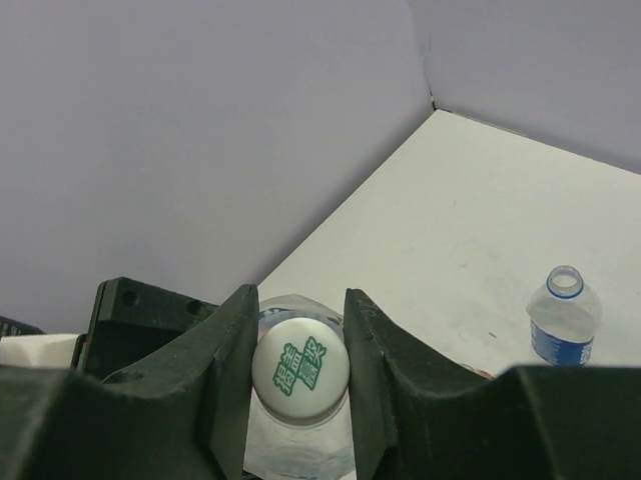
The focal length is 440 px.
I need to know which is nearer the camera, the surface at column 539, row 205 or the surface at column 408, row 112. The nearer one is the surface at column 539, row 205.
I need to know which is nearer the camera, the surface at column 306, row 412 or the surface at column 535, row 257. The nearer one is the surface at column 306, row 412.
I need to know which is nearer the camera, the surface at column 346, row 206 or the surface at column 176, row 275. The nearer one is the surface at column 176, row 275.
